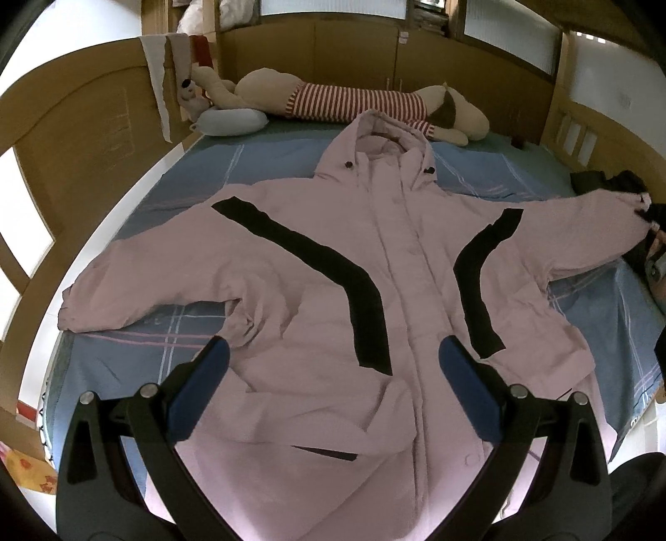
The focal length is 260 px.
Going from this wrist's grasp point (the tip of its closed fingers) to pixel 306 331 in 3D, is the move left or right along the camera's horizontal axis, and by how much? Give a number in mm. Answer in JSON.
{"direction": "left", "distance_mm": 28}

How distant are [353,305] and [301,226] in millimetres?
164

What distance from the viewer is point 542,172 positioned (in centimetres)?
78.4

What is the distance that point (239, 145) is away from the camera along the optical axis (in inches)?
28.31

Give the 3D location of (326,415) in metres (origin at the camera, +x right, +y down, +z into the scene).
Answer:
(-0.006, 0.124, 0.186)

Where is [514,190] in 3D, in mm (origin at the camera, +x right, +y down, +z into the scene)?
(531, -219, 593)

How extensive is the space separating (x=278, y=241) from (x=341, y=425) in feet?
0.871

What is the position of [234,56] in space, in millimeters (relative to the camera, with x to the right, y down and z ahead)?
(-456, -969, 828)

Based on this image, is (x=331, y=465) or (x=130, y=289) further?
(x=130, y=289)

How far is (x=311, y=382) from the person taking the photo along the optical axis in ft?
0.689

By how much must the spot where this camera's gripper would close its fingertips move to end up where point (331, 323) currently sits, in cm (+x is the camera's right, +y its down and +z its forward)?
(-0.2, 2.9, 14.7)

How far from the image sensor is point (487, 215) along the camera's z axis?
0.447 metres

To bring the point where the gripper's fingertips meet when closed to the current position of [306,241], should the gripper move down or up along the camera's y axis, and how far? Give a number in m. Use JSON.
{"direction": "up", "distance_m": 0.070}

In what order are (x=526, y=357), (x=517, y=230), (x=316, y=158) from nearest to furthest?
(x=526, y=357), (x=517, y=230), (x=316, y=158)

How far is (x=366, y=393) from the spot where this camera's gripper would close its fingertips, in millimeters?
118

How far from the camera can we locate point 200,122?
0.723 m

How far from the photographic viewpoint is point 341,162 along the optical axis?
48.6 centimetres

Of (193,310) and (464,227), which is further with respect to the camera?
(464,227)

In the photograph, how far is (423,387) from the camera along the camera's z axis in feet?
0.753

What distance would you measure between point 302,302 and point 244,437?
165 millimetres

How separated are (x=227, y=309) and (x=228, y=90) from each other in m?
0.904

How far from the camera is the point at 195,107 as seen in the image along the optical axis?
2.290ft

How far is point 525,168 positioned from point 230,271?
107.5 centimetres

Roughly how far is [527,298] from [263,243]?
394 mm

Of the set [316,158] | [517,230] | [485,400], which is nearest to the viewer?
[485,400]

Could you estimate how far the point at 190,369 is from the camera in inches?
3.04

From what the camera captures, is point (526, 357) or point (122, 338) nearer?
point (526, 357)
